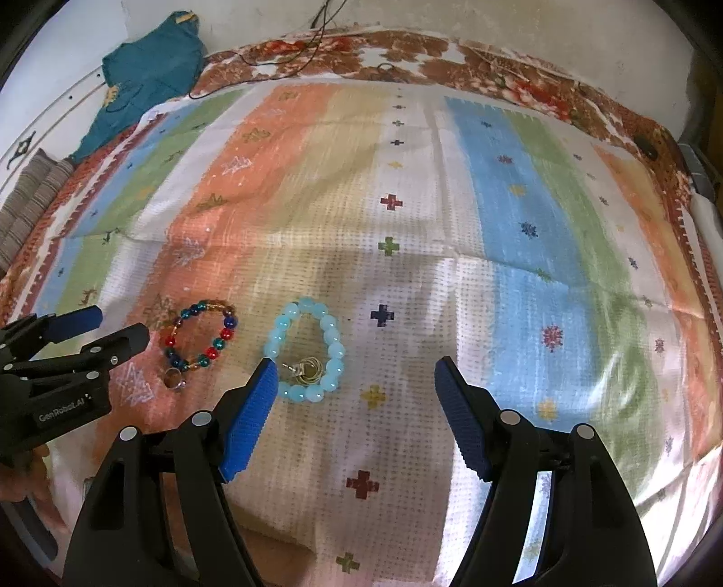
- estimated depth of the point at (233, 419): 2.9 in.
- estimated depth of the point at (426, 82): 16.9 in.
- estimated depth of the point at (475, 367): 6.8 in.
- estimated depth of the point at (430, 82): 17.0 in.
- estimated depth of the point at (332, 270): 8.3 in.
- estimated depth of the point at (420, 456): 5.7 in.
